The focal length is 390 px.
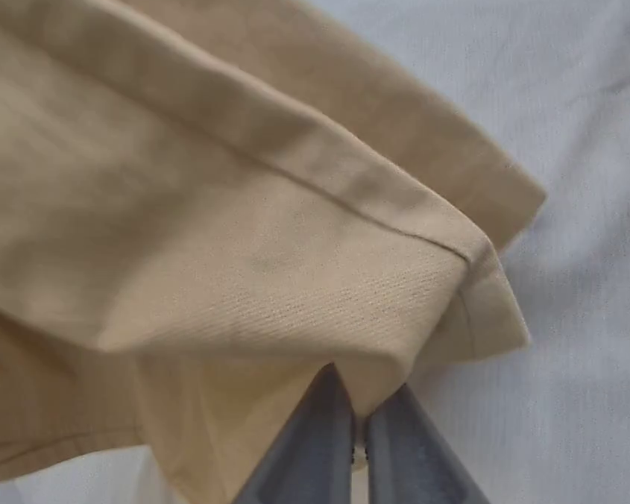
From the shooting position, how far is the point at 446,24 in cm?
21.7

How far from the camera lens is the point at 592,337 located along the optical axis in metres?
0.12

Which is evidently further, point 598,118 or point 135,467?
point 135,467

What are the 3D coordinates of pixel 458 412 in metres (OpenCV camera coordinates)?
(0.054, 0.065, 0.144)

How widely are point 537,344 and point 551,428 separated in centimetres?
3.1

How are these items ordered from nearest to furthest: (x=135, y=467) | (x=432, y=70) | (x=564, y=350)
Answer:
(x=564, y=350) < (x=432, y=70) < (x=135, y=467)

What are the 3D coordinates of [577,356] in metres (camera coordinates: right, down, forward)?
(0.090, 0.041, 0.120)

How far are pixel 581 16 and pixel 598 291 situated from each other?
145 mm

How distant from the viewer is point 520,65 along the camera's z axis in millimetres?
169

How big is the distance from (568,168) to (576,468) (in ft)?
0.38

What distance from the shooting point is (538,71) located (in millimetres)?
160

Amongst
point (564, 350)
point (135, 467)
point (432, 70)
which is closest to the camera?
point (564, 350)

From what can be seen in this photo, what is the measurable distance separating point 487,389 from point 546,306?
3.9 cm

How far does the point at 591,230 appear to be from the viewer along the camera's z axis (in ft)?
0.41

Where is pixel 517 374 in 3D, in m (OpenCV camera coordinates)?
(0.073, 0.048, 0.133)

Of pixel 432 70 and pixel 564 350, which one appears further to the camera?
pixel 432 70

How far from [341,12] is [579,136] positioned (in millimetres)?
273

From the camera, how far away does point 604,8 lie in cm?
13.8

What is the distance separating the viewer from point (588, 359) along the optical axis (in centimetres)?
11.6

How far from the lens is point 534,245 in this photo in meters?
0.14

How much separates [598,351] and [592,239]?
42 mm

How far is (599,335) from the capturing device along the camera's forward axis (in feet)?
0.38
